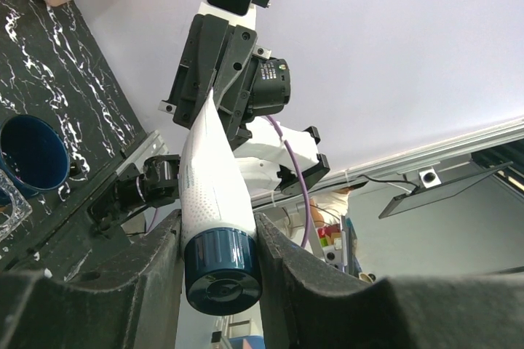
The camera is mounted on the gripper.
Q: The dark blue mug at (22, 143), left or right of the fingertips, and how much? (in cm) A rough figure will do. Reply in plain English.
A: Lining my fingers up with the dark blue mug at (22, 143) takes a sideways move of 24 centimeters left.
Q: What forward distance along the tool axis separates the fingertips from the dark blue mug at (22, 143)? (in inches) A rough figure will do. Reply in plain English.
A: The fingertips would draw level with the dark blue mug at (22, 143) after a forward move of 8 inches.
